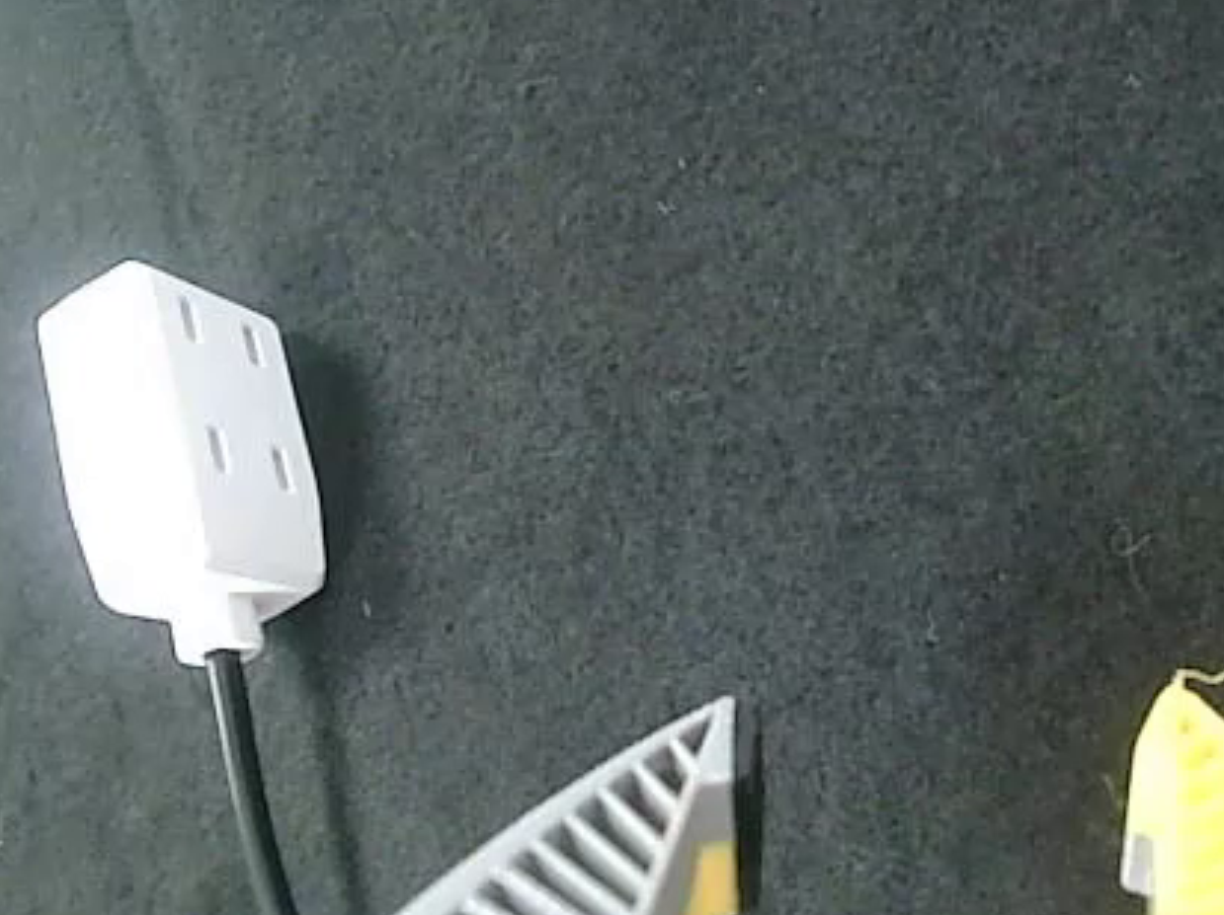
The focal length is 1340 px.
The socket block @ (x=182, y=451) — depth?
Its depth is about 18.8 centimeters.
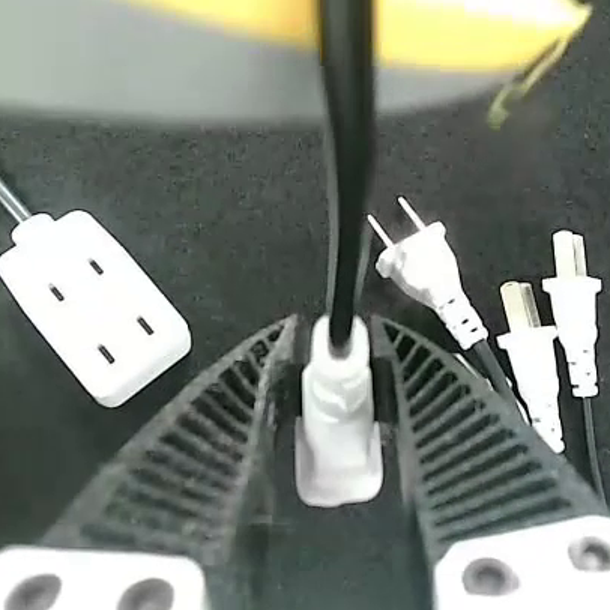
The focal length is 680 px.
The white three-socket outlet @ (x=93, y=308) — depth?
Its depth is about 18.4 centimeters.
